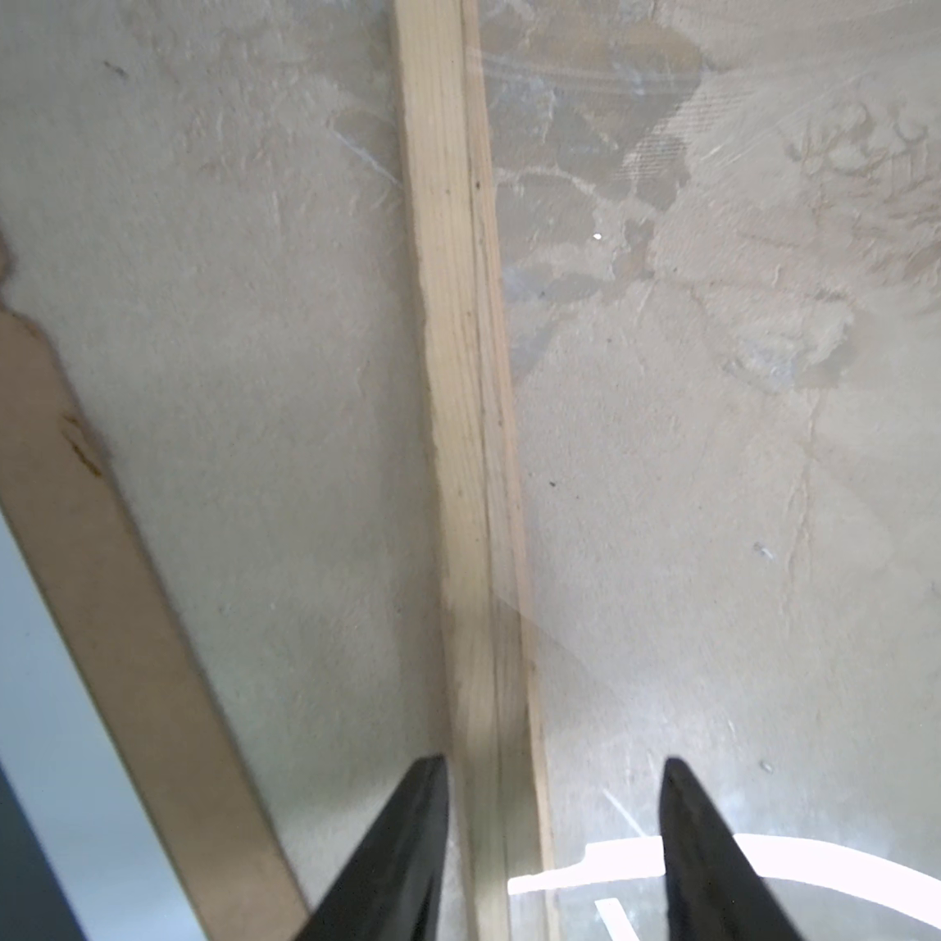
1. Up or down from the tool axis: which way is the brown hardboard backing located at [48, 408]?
up
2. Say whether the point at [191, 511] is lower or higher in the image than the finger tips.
higher
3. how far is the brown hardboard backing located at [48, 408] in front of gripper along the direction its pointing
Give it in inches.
~1.5 in
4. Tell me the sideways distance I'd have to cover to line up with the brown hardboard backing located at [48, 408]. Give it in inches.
left 3.7 in
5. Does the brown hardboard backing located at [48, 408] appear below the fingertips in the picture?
no
